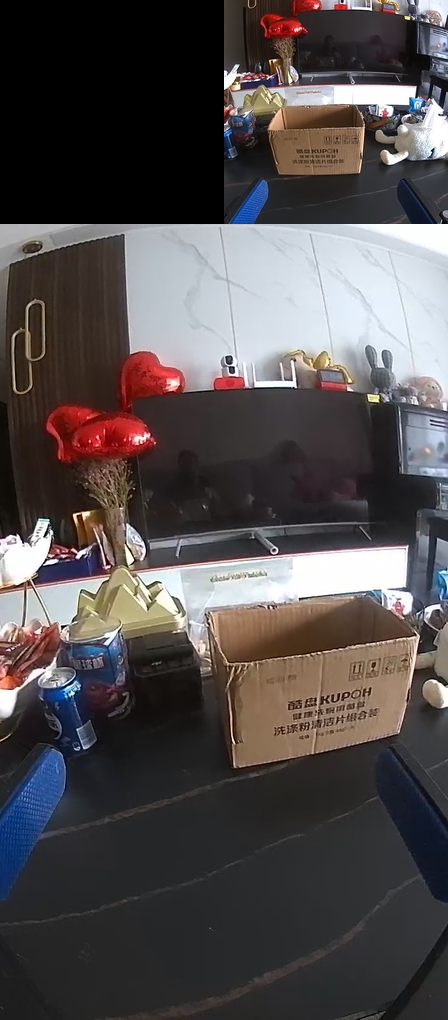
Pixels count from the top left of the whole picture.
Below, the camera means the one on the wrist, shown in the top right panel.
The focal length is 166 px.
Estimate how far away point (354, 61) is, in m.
1.68
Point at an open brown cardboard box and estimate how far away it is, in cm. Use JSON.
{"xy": [318, 144], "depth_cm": 39.5}
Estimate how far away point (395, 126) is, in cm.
64.6
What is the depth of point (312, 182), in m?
0.43
